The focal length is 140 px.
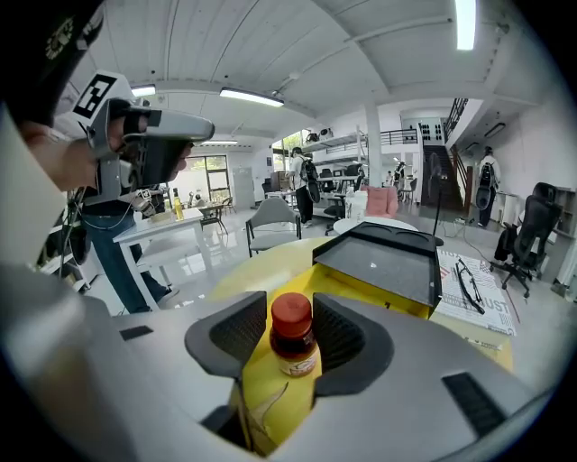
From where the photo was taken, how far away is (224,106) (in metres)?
2.37

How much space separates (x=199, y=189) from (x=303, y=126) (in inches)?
185.59

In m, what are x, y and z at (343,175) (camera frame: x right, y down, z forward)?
(1.133, -1.104, 2.713)

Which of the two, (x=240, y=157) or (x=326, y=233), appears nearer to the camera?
(x=326, y=233)

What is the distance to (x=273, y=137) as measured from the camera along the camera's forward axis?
453.5 centimetres

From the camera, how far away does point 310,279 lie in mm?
236

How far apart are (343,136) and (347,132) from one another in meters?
5.93

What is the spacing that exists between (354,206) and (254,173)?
600.9 cm

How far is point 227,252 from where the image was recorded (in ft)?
7.25

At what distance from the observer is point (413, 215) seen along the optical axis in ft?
7.57

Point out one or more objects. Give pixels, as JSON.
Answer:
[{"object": "bottle", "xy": [293, 337]}]

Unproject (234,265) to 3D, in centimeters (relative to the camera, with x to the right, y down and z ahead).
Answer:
(-77.4, 54.1, 181.9)

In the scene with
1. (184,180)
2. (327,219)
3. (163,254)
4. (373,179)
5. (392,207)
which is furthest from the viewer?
(184,180)

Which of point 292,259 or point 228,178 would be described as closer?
point 292,259

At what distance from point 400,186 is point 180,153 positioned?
21.853 feet

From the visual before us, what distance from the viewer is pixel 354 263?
227mm

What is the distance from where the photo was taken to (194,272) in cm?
161.2

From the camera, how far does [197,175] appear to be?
194.48 inches
